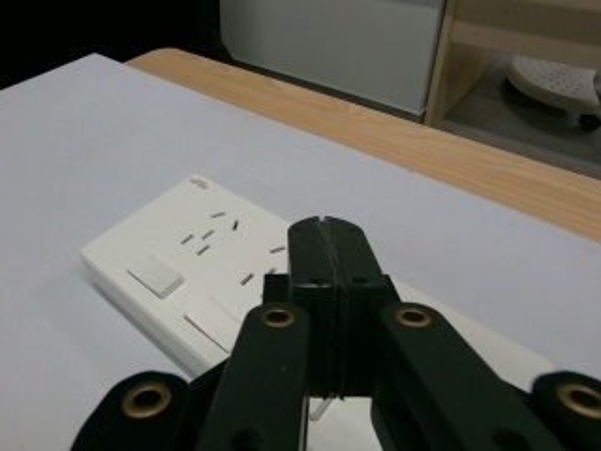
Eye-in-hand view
Given point (181, 170) and point (600, 339), return the one farther from the camera.
Point (181, 170).
How far from the camera would you say point (106, 47) is?
About 91.1 centimetres.
From this vantage point, how far off is point (100, 361)?
About 19.2 centimetres.
